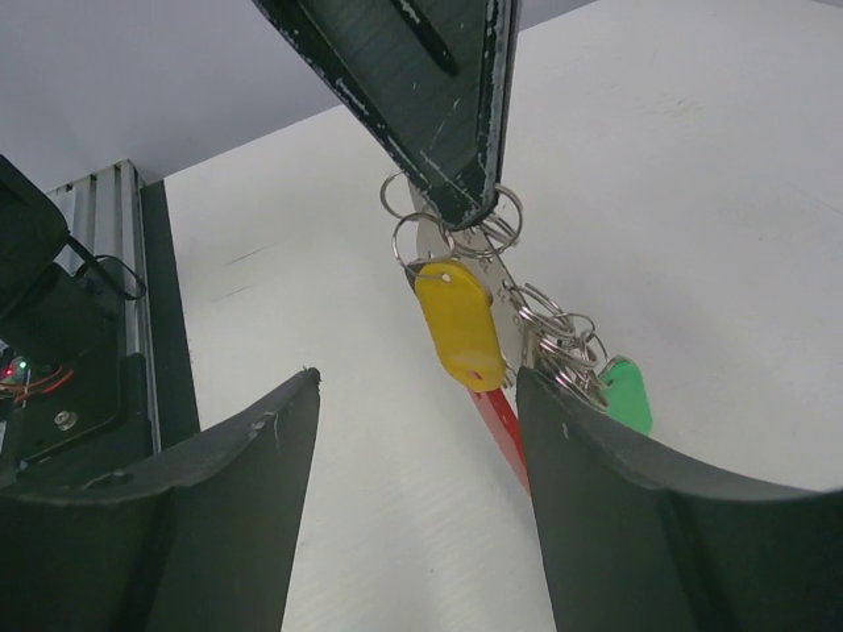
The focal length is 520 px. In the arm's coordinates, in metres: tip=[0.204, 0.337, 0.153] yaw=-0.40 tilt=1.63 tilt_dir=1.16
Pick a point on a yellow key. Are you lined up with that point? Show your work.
Yellow key: at (455, 299)
Where the gripper would land, going straight down: (480, 549)
Error right in the picture ≈ 0.015 m, after correcting for the viewing angle (in raw pixels, the point is left of the landing spot)
Error up in the picture ≈ 0.010 m
Picture right, in the arm's axes = (cos(yaw), sin(yaw)) = (cos(-0.40), sin(-0.40)) = (0.921, -0.389)
Picture up, in the arm's axes = (-sin(yaw), cos(yaw)) = (0.389, 0.921)
Move = error right × picture right + error up × picture up = 0.015 × (0.921, -0.389) + 0.010 × (0.389, 0.921) = (0.018, 0.003) m
Target = tip + move = (0.204, 0.337) + (0.018, 0.003) = (0.222, 0.340) m
Distance to move = √(0.018² + 0.003²) = 0.018 m
Lined up (within 0.02 m)? 0.018 < 0.02, so yes
